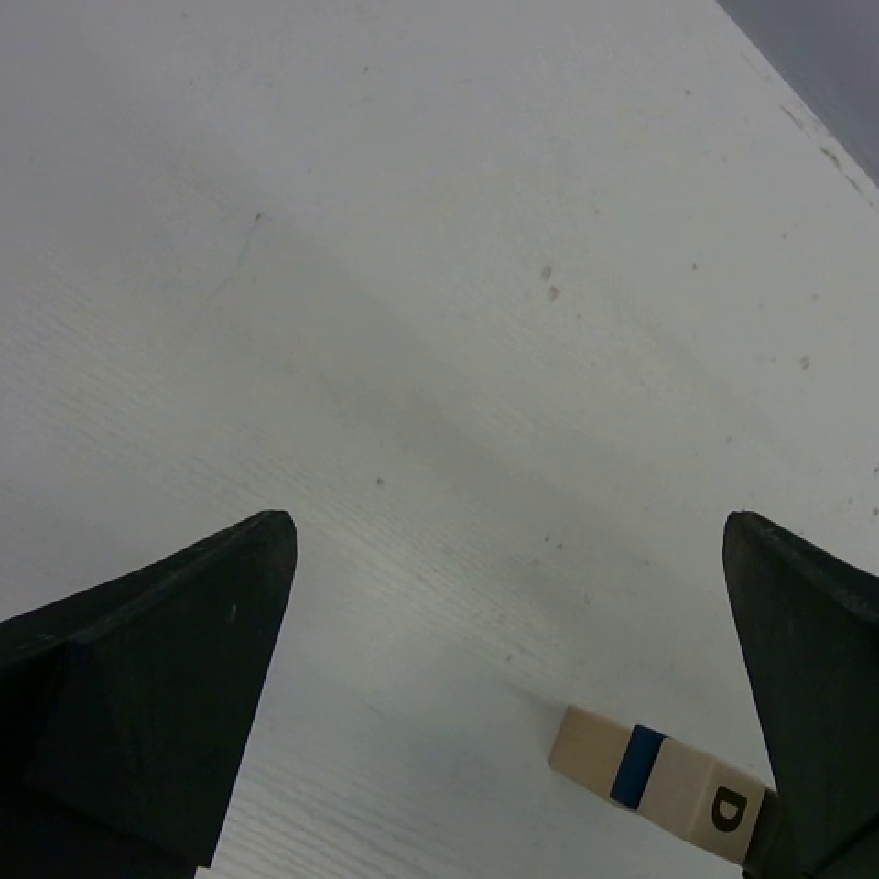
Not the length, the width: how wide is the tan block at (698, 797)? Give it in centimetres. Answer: Around 4.2 cm across.
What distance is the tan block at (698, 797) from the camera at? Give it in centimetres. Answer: That's 26.7 cm.
